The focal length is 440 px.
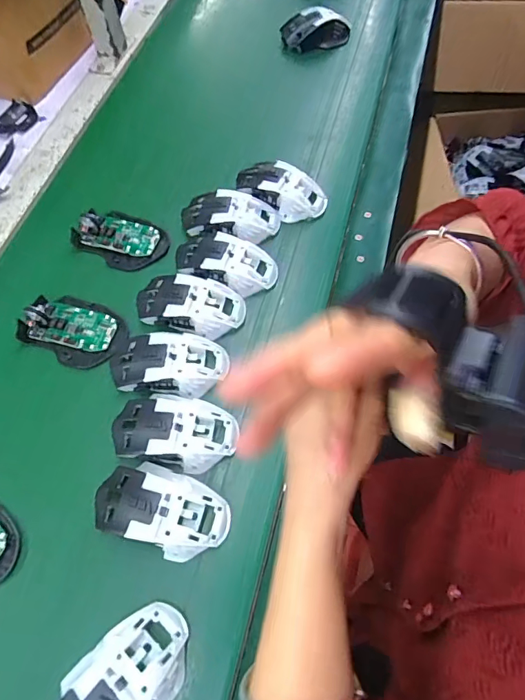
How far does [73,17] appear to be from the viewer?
653 millimetres

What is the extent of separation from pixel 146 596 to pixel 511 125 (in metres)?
1.348

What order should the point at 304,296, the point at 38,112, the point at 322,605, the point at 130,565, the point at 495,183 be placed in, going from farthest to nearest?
the point at 495,183
the point at 38,112
the point at 304,296
the point at 130,565
the point at 322,605

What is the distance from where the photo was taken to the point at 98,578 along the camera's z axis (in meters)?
0.368

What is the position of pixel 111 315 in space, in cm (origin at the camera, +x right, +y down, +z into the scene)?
(-16.5, -3.7, 47.6)

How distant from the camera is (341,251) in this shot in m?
0.513

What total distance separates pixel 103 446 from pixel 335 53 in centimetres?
69.5

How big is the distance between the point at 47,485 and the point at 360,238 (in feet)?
1.399

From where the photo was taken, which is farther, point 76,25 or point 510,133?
point 510,133

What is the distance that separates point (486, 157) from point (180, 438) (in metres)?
1.068

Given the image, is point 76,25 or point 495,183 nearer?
point 76,25

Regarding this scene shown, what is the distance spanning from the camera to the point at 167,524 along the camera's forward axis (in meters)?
0.357

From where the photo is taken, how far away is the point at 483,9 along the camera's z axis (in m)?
0.954

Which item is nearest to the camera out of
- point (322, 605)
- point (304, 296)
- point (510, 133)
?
point (322, 605)

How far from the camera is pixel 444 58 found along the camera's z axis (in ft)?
3.319

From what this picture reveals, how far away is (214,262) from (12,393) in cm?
25.0

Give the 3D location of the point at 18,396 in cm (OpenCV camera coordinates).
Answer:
(-25.0, 4.8, 44.7)

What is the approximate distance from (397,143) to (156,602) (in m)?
0.617

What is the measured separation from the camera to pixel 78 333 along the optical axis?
46.5 centimetres

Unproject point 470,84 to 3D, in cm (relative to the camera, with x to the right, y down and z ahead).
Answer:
(50.5, -64.6, 105.9)

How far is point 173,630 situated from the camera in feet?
1.120

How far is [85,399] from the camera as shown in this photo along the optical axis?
1.454 feet

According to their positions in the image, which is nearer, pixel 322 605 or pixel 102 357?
pixel 322 605
